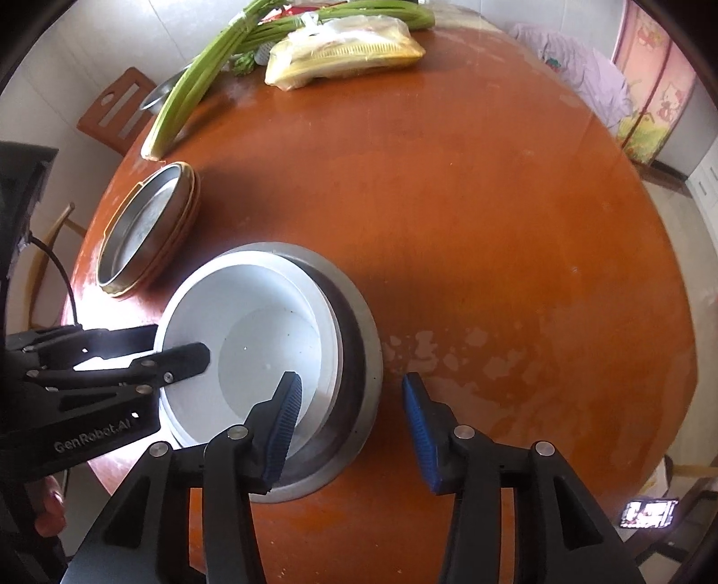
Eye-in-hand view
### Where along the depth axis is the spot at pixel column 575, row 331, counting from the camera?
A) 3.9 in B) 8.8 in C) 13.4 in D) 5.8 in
D) 5.8 in

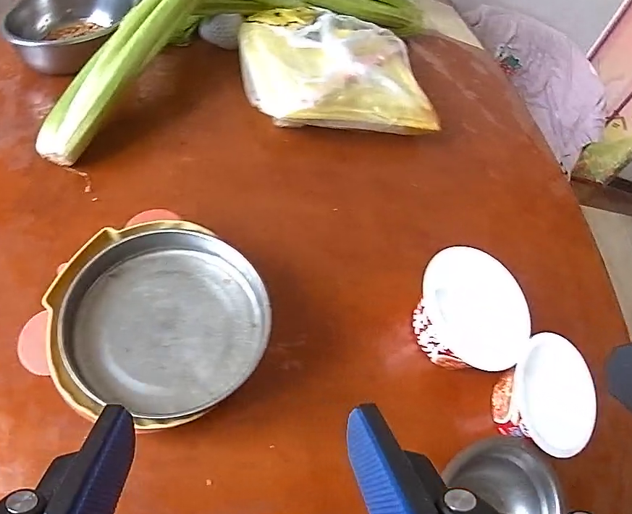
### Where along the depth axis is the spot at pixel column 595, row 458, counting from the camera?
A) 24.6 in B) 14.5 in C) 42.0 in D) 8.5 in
B) 14.5 in

